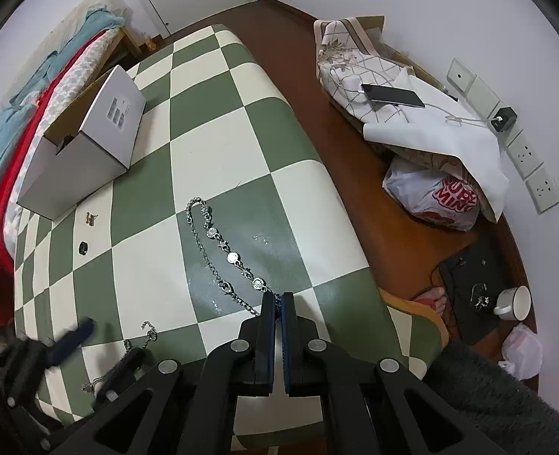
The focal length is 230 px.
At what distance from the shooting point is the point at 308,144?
16.3 cm

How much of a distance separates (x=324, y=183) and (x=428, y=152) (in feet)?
1.143

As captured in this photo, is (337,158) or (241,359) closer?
(241,359)

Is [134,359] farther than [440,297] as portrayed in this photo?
No

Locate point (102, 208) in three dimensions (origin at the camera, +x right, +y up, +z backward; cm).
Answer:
(-17.6, 2.2, -18.3)

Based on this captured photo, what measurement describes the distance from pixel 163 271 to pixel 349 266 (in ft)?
0.406

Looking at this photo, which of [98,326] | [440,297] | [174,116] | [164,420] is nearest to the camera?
[164,420]

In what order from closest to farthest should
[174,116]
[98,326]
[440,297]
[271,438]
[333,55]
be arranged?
[271,438] < [98,326] < [174,116] < [440,297] < [333,55]

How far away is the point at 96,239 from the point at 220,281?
0.146 m

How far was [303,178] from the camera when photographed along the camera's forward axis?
15.0 cm

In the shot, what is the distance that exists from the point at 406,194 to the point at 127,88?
0.576 meters

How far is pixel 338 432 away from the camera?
3.5 centimetres

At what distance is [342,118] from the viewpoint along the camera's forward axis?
709 millimetres

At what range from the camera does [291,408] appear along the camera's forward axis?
0.342ft

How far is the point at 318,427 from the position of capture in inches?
3.83

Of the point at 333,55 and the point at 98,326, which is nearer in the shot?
the point at 98,326

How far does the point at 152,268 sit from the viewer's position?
14.9cm

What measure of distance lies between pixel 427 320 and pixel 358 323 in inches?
5.45

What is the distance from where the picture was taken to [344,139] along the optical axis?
0.678 metres

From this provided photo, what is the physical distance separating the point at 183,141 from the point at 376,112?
470 millimetres

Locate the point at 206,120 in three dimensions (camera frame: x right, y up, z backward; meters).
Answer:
(-0.065, 0.098, -0.188)

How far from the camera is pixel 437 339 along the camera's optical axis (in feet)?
0.567

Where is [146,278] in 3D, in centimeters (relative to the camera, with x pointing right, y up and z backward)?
(-9.8, -3.7, -14.8)
